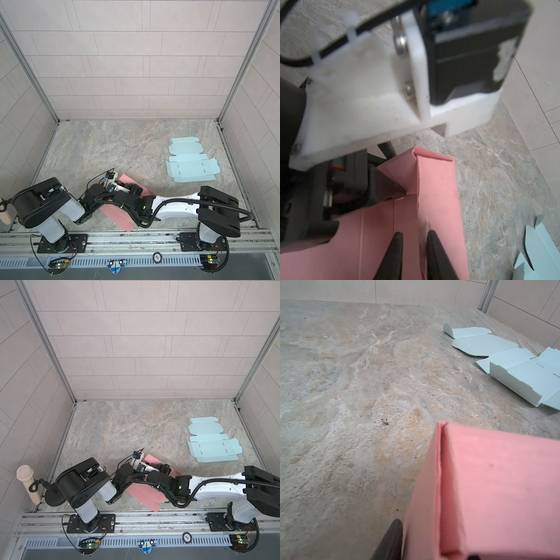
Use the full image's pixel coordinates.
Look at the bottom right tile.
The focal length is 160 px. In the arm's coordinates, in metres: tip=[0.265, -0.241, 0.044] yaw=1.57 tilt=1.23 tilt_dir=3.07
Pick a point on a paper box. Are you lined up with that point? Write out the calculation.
Paper box: pixel (527, 492)
Spot straight below the gripper: (422, 527)
Gap right in the image ≈ 0.021 m
Gap up in the image ≈ -0.006 m, after correcting for the viewing angle (in raw pixels, the point is above the landing spot)
Image right, in the arm's axes = (cos(yaw), sin(yaw)) = (cos(1.57), sin(1.57)) = (0.001, 1.000)
Image up, in the arm's axes = (-sin(yaw), cos(yaw)) = (-1.000, 0.001)
Move = gap right * image right + gap up * image up = 0.021 * (0.001, 1.000) + (-0.006) * (-1.000, 0.001) = (0.006, 0.021) m
Goal = tip + move = (0.265, -0.241) + (0.006, 0.021) = (0.271, -0.220) m
Length of the move = sqrt(0.006^2 + 0.021^2) = 0.022 m
Lined up (within 0.02 m)? 0.022 >= 0.02, so no
